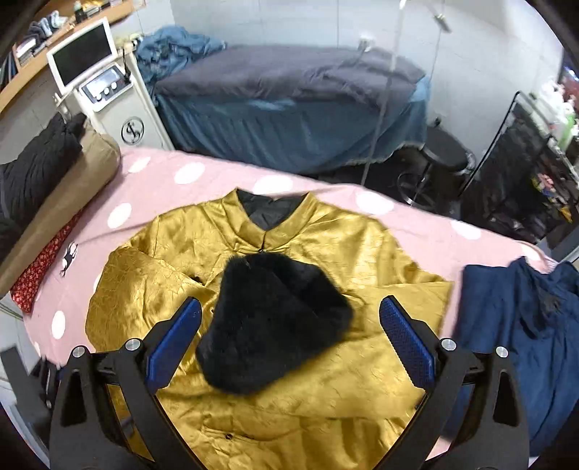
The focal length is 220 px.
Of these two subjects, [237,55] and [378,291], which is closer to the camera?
[378,291]

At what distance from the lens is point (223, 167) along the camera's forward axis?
452mm

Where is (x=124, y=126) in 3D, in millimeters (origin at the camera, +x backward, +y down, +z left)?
(-783, -541, 812)

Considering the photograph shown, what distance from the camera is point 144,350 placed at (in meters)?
0.06

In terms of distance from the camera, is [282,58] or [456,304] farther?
[282,58]

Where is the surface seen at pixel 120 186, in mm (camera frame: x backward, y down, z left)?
(-449, -129, 437)

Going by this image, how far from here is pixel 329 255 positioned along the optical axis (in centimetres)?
29.4

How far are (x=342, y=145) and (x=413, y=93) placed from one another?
0.35m

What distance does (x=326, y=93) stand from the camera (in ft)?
2.02

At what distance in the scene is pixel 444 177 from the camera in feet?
3.38

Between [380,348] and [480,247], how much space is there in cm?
29.2

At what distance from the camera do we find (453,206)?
1042 millimetres

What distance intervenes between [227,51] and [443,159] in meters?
1.49

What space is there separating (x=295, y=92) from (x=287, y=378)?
32.04 inches

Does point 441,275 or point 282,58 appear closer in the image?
point 441,275

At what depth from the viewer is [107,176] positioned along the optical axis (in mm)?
426

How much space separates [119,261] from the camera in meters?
0.26
